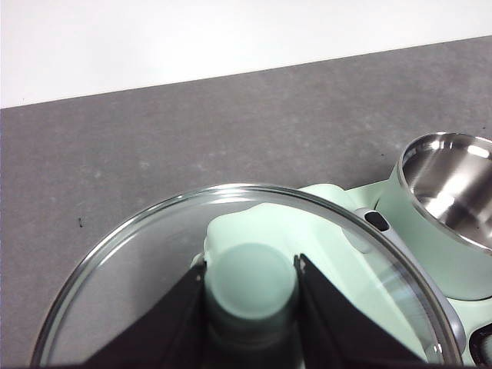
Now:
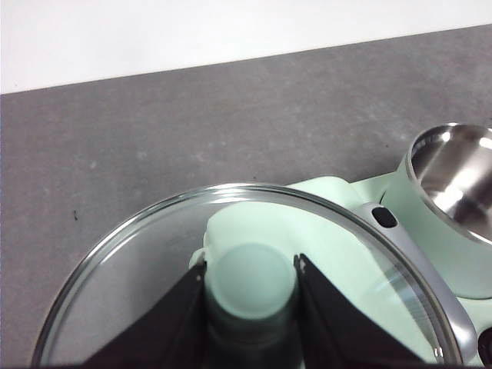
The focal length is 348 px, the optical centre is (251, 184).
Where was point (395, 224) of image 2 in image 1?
[387, 228]
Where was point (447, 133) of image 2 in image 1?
[437, 141]
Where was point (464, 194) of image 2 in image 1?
[455, 199]
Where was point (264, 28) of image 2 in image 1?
[263, 42]
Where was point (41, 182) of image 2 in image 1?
[47, 191]
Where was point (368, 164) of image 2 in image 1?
[364, 173]
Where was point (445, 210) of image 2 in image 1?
[437, 215]
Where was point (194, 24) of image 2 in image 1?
[195, 39]
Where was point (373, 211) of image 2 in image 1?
[366, 215]
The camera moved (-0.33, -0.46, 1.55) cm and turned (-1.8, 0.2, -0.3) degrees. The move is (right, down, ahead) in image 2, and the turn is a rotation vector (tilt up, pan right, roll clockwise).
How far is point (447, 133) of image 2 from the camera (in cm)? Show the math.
In image 1: (437, 141)
Lens distortion: small
With the camera's turn undone = (437, 141) rotated by (1.8, -0.2, 0.3) degrees = (436, 131)
Shift in x = 436 − 447 = -11 px
Pixels from centre = 436 − 251 = 185 px
Depth = (focal length × move right − pixels from centre × move ahead) / shift = (348 × (-0.33) − 185 × 1.55) / (-11) = (-114.84 − 286.75) / (-11) = -401.59 / (-11) = 36.5 cm
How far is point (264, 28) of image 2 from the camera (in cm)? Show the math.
In image 1: (263, 42)
Lens distortion: small
With the camera's turn undone = (263, 42) rotated by (1.8, -0.2, 0.3) degrees = (263, 29)
Shift in x = 263 − 264 = -1 px, too small to triangulate
Depth ≈ 64.5 cm
